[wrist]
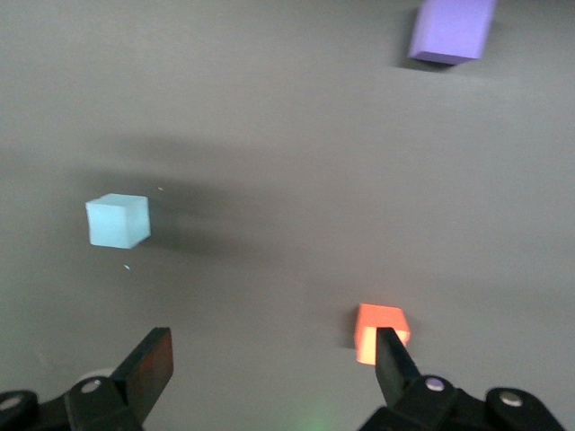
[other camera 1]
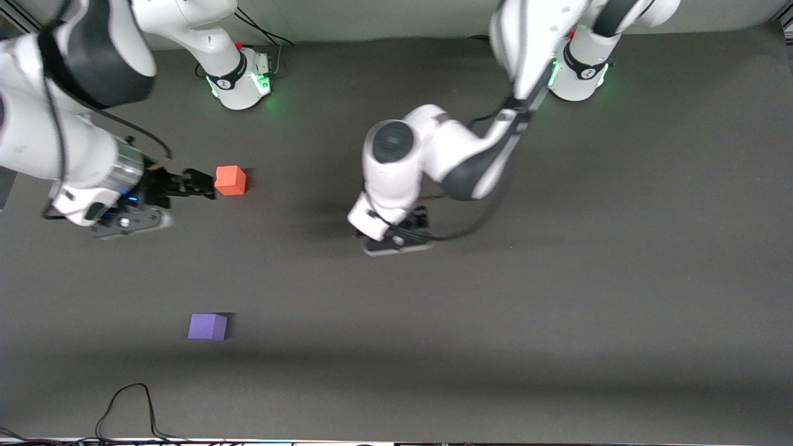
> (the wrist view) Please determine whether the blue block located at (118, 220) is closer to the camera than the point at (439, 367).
Yep
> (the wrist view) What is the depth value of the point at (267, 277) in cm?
54.4
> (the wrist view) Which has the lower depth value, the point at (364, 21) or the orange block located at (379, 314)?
point at (364, 21)
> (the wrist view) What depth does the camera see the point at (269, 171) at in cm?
49.5
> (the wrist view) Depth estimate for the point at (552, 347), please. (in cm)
53.4
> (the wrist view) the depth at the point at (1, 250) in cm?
57.7
